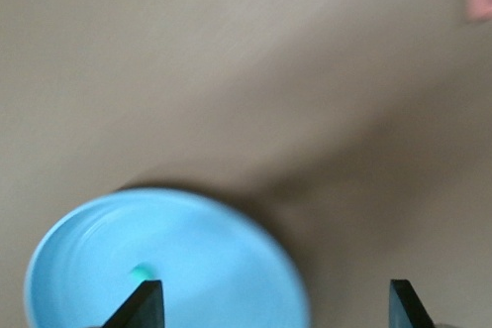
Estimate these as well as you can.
Measure how far the round blue plate at (220, 297) sits above or below the gripper's centerline in the wrist view. Round it.
Answer:
Down: 0.06 metres
Would you say the round blue plate at (220, 297) is left or right of the gripper?
Answer:
Left
How far ahead of your fingertips is the round blue plate at (220, 297), counting only the way the gripper faces? Round it.
Answer:
0.11 metres
